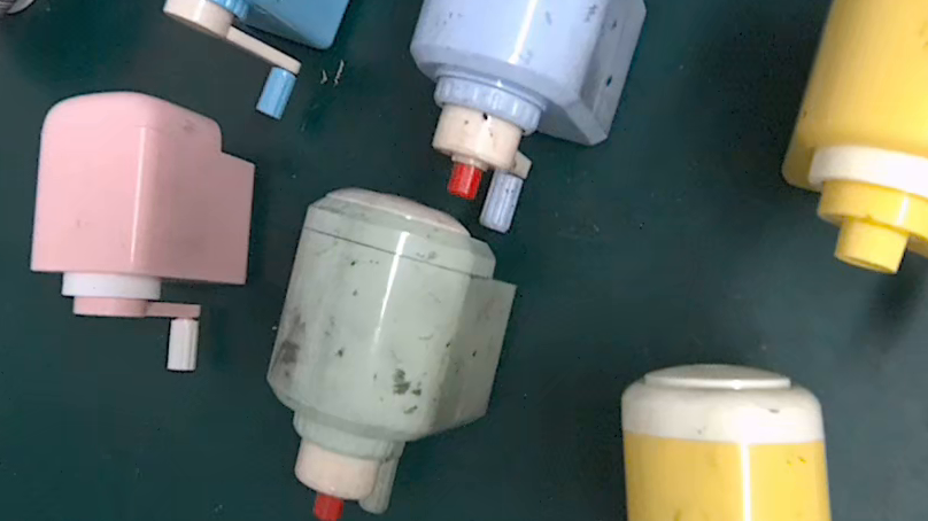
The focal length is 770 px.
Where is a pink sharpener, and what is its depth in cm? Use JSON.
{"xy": [142, 212], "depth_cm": 27.1}
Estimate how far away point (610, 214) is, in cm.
27.8
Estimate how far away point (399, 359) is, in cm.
21.4
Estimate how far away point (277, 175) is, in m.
0.34
